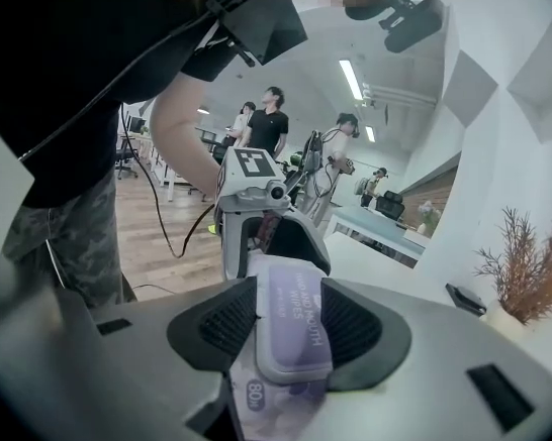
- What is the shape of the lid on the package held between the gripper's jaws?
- A rectangle with rounded corners.
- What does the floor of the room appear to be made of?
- The floor appears to be made of wood or a wood-effect material.
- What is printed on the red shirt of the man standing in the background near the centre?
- His shirt is black, not red.
- Work out how far the lid at pixel (290,308) is from the camera's viewpoint.
- 3.7 in
